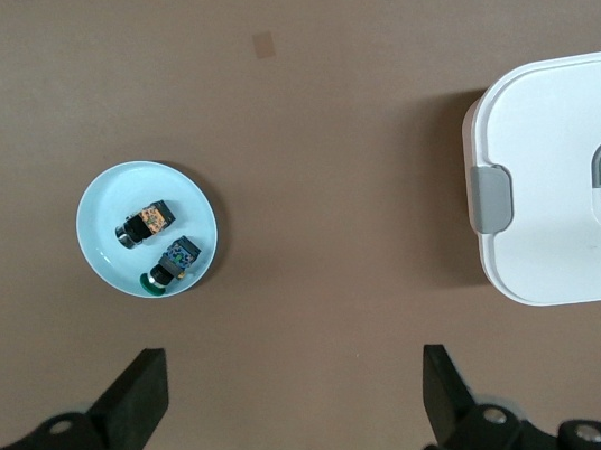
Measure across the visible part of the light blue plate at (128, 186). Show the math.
Real span ≈ 18.0 cm
Opposite edges: (100, 275), (193, 182)
Apparent span = √((193 − 100)² + (275 − 182)²) = 132 px
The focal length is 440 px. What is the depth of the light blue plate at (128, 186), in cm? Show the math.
Distance = focal length × real span ÷ apparent span = 440 × 18.0 ÷ 132 = 60.0 cm
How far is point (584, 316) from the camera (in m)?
0.586
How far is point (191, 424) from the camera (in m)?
0.634
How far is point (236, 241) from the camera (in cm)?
58.0
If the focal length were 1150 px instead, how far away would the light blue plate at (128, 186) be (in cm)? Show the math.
Distance = focal length × real span ÷ apparent span = 1150 × 18.0 ÷ 132 = 156.8 cm
